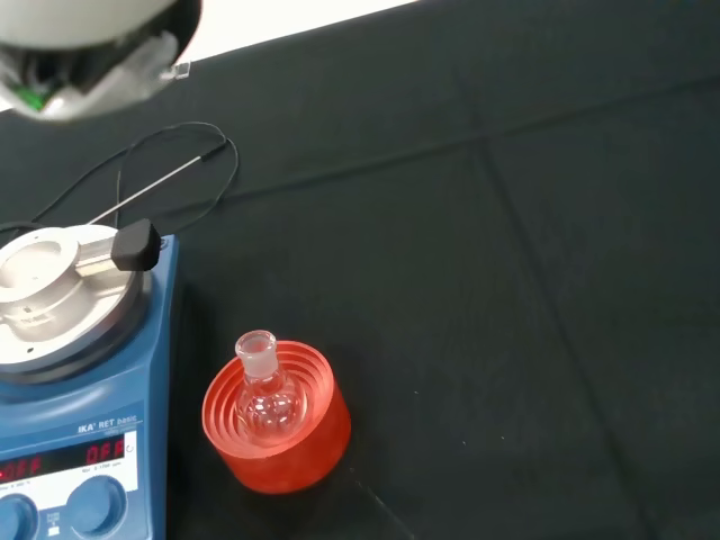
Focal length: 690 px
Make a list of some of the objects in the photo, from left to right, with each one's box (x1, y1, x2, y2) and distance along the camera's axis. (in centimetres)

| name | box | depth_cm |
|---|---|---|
| blue hotplate stirrer | [0, 225, 178, 540] | 49.7 |
| red flask stand | [202, 341, 351, 494] | 45.5 |
| clear glass flask | [235, 331, 308, 447] | 46.6 |

